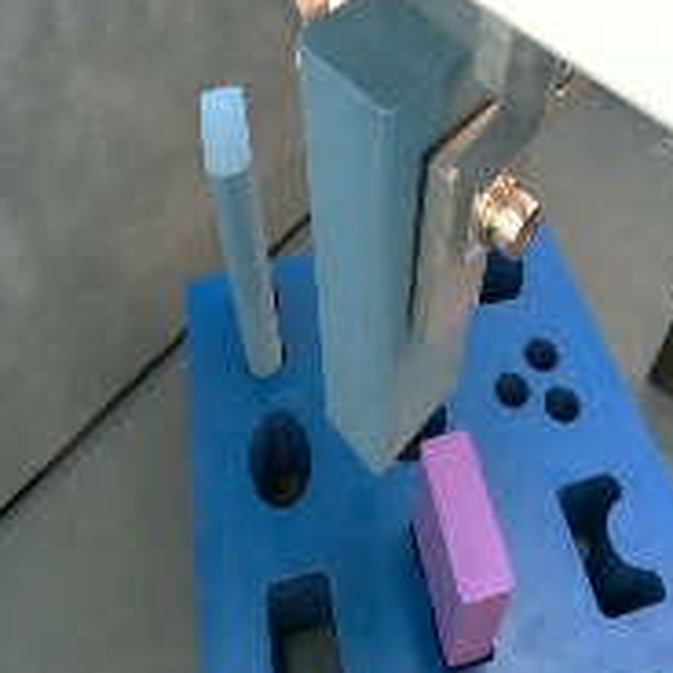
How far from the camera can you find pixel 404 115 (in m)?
0.107

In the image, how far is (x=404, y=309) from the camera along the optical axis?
14.4 centimetres

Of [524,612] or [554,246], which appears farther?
[554,246]

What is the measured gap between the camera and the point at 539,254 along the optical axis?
0.352 metres

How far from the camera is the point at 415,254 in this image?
134mm

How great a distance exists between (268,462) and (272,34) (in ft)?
0.824

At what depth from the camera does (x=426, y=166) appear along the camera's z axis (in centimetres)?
11.8

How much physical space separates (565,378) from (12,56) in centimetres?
35.0

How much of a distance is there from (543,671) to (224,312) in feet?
0.730

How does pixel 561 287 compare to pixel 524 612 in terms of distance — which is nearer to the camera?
pixel 524 612

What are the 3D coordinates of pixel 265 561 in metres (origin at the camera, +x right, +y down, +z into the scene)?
(-0.033, 0.078, 0.262)

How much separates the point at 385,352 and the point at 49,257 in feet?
0.923

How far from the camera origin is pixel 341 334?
0.534 feet

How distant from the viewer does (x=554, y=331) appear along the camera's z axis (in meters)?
0.321

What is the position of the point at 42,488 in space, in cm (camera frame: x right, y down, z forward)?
(-17.8, 6.9, 34.8)

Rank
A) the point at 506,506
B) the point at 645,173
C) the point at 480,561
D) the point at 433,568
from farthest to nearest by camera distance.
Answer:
the point at 645,173, the point at 506,506, the point at 433,568, the point at 480,561

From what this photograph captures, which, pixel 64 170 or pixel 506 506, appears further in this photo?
pixel 64 170

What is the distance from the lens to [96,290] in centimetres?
36.9

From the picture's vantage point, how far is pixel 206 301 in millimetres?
349

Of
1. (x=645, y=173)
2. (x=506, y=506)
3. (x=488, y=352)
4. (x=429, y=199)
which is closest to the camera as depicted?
(x=429, y=199)

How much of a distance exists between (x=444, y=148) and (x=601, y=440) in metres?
0.212

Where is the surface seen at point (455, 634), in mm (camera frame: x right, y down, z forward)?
(46, 86, 214)

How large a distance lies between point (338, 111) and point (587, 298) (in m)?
0.334
